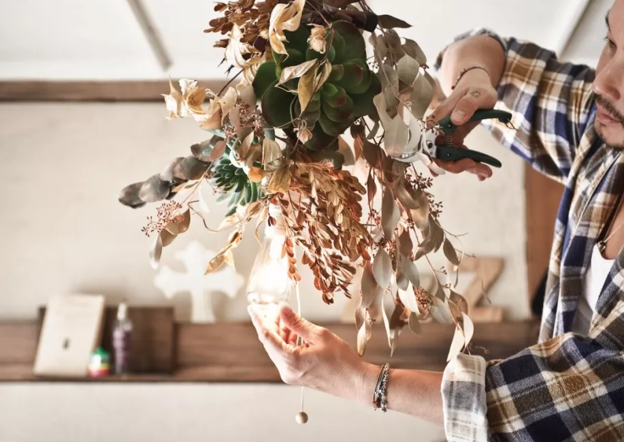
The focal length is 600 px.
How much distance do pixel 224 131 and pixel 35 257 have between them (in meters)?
2.18

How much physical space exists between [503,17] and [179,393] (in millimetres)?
1802

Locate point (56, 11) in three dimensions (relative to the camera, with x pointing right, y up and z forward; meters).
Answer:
(-0.78, 0.64, 1.85)

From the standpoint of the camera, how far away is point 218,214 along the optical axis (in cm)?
247

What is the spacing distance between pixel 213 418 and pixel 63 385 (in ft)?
1.98

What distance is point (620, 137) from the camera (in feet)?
2.80

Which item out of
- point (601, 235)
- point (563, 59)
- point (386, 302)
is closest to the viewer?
point (386, 302)

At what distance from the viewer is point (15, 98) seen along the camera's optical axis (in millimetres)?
2476

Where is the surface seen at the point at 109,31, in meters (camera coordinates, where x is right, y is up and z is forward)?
(-0.67, 0.63, 2.01)

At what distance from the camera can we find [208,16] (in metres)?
1.87

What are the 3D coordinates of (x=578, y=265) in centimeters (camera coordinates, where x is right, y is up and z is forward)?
(45, -8, 100)

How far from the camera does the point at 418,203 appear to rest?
568 mm

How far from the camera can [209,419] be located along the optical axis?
7.78ft

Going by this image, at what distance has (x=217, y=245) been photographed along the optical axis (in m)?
2.43

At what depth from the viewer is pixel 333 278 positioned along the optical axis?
60 centimetres

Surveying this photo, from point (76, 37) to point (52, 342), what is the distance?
1123mm

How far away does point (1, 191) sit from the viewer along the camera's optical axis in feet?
8.20

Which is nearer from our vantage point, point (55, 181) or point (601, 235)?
point (601, 235)

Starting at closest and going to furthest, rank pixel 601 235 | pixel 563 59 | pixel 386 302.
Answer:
pixel 386 302, pixel 601 235, pixel 563 59

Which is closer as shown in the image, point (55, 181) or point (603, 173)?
point (603, 173)

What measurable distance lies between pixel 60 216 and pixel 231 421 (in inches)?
42.4

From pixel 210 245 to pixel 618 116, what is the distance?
1.79 metres

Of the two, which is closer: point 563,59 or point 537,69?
point 537,69
